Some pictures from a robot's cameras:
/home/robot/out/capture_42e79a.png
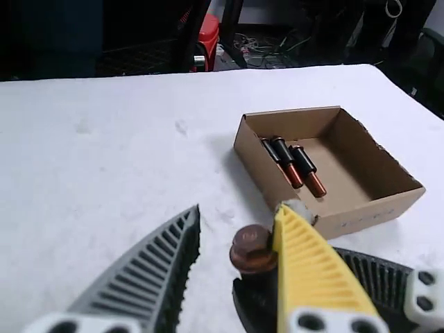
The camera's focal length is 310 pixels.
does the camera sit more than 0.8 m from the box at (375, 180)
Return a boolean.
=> False
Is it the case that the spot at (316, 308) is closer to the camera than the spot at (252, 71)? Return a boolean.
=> True
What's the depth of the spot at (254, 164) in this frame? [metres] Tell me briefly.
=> It's about 0.342 m away.
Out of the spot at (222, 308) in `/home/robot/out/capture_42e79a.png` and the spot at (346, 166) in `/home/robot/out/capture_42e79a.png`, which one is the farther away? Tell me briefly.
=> the spot at (346, 166) in `/home/robot/out/capture_42e79a.png`
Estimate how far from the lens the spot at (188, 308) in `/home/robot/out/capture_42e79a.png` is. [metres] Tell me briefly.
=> 0.239 m from the camera.
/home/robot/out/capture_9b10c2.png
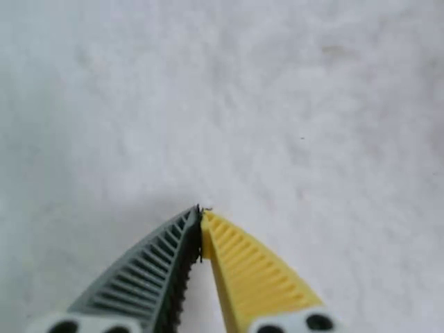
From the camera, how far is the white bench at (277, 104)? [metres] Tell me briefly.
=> Around 0.143 m.
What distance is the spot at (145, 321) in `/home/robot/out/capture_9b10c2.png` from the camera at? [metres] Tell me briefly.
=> It's 0.077 m away.
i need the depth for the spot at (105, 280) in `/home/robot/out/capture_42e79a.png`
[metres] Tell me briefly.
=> I'd estimate 0.088 m.
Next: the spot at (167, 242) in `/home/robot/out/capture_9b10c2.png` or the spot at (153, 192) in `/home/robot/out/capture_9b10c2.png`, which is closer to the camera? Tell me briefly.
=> The spot at (167, 242) in `/home/robot/out/capture_9b10c2.png` is nearer the lens.
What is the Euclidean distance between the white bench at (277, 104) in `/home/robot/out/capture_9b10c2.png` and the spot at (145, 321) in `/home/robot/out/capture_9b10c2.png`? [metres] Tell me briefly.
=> ~0.103 m
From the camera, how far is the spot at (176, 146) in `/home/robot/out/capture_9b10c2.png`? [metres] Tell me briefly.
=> About 0.145 m from the camera.
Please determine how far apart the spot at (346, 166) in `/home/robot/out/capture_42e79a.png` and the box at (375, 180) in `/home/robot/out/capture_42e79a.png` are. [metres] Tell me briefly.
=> I get 0.037 m.
